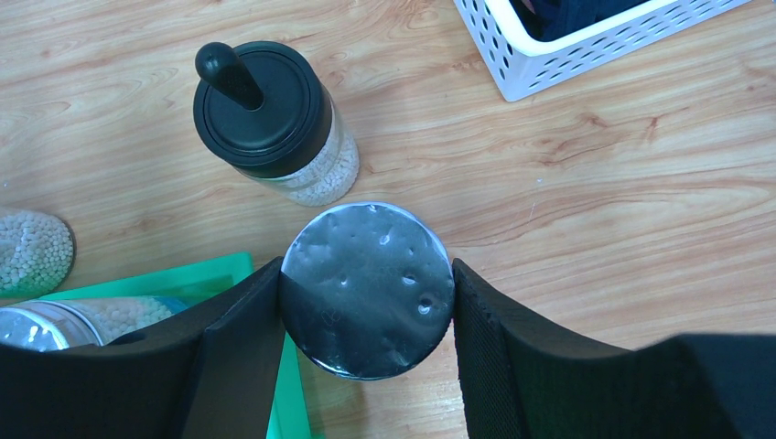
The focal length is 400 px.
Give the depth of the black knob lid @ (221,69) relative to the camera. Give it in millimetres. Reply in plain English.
Depth: 145 mm.
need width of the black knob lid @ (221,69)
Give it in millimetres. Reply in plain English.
Maybe 15 mm.
